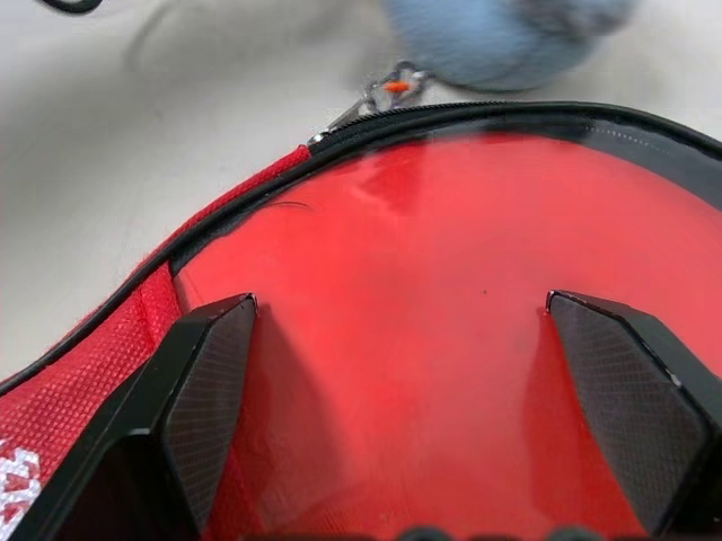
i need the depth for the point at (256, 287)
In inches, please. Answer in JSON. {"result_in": 4.3}
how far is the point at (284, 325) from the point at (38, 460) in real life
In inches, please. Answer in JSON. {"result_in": 2.2}
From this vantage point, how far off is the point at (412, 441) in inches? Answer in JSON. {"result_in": 3.7}
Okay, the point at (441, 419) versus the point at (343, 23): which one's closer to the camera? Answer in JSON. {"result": "point at (441, 419)"}
